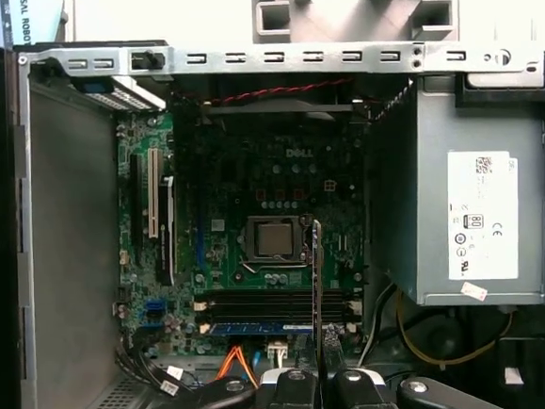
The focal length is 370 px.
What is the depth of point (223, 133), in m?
0.37
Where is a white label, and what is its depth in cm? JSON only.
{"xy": [481, 177], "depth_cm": 22.5}
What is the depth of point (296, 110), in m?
0.23
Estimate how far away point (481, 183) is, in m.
0.23
